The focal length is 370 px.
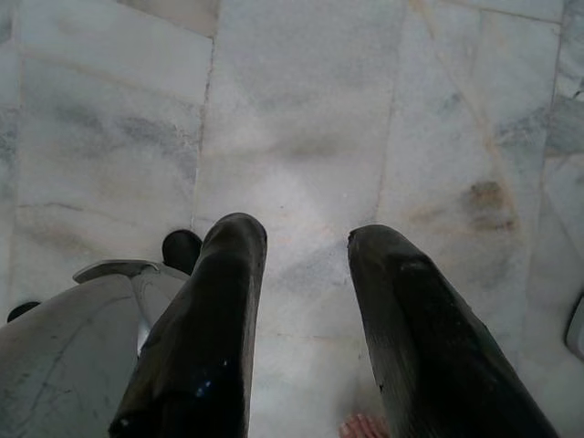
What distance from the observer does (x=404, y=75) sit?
0.64m

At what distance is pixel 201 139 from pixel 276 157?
127 millimetres

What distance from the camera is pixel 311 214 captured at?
2.052 feet

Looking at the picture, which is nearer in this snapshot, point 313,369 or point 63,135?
point 63,135

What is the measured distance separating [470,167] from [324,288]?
0.34 m

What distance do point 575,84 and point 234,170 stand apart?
655 mm

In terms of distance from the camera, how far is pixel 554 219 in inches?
26.81

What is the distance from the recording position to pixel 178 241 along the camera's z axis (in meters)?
0.58

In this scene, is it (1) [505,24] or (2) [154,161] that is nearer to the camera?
(2) [154,161]

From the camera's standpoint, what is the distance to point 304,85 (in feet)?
2.02

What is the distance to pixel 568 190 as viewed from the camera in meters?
0.68

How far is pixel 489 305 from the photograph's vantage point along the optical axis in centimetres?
67.1

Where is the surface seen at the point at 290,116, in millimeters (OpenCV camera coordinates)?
(-2, -168, 615)

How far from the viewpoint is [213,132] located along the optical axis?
59.9cm

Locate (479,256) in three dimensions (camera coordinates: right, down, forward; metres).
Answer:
(0.346, 0.077, 0.665)

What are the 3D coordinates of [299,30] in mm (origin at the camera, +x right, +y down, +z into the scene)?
(13, -311, 607)

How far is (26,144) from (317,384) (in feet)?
2.04

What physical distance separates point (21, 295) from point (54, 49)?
0.39m

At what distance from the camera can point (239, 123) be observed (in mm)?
604

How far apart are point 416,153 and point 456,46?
0.678 ft

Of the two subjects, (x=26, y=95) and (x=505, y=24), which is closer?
(x=26, y=95)
